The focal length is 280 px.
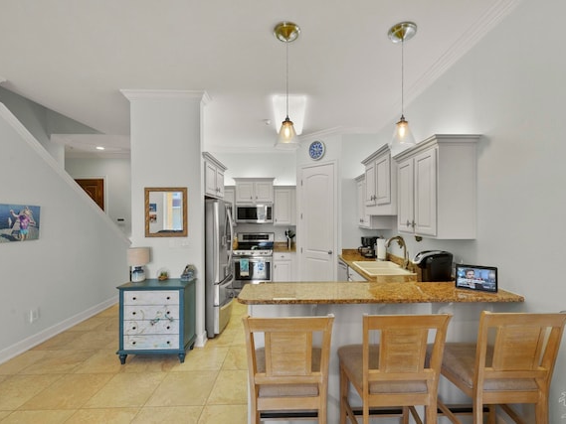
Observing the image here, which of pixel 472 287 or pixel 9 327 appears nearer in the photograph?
pixel 472 287

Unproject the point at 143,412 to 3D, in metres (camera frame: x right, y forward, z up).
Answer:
(-1.04, 2.16, -1.51)

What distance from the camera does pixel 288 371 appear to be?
1.37 m

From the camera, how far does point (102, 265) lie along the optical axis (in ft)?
14.6

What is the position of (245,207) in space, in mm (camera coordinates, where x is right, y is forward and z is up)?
(-714, 5394, 97)

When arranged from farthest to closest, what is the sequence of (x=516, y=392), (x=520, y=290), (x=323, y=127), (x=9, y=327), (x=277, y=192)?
(x=277, y=192), (x=323, y=127), (x=9, y=327), (x=520, y=290), (x=516, y=392)

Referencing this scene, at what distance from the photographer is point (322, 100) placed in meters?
3.33

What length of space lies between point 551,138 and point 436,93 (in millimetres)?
1394

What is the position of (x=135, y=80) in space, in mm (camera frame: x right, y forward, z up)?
(-1498, 2929, 1344)

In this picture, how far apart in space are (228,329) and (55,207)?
266cm

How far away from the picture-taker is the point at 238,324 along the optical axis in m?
3.85

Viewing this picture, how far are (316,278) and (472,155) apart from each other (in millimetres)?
3088

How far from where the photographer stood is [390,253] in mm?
3718

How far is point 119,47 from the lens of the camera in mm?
2381

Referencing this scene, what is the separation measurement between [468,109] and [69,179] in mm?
4566

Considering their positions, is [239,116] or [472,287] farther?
[239,116]

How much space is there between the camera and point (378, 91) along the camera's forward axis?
308 cm

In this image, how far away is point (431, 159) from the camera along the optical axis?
212 cm

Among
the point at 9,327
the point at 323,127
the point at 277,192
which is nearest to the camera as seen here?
the point at 9,327

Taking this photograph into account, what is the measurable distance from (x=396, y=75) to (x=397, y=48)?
48 cm

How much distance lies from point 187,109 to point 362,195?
2505mm

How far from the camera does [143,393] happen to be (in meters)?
2.38
